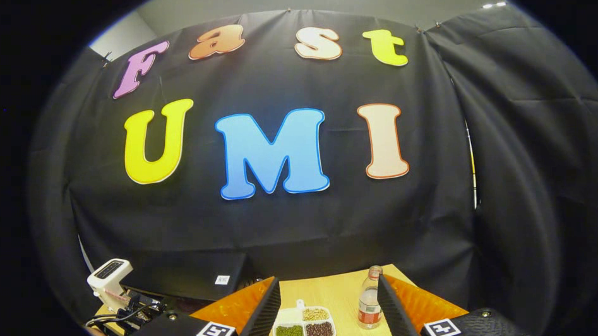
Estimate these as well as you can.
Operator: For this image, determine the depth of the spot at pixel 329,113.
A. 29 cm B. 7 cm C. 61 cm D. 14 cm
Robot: C.
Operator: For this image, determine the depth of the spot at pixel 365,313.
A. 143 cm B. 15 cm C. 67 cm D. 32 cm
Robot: D.
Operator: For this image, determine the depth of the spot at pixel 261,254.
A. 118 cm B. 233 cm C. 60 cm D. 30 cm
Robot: C.
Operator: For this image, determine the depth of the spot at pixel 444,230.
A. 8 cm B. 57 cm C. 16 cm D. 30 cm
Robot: B.
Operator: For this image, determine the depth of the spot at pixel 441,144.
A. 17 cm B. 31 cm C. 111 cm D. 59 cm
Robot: D.
